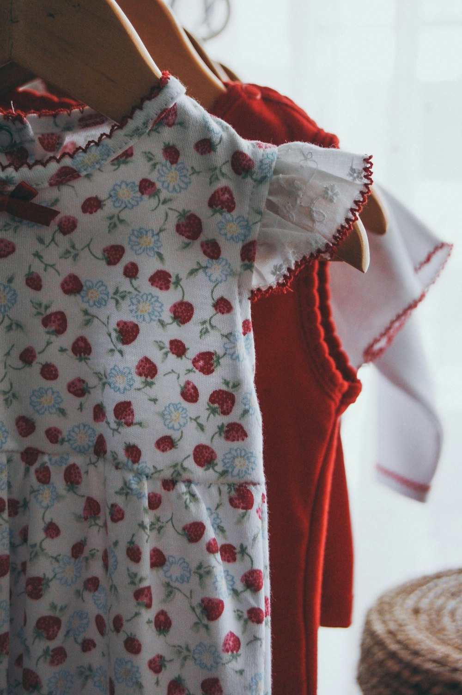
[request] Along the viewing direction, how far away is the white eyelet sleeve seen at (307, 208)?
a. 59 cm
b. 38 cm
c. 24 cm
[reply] b
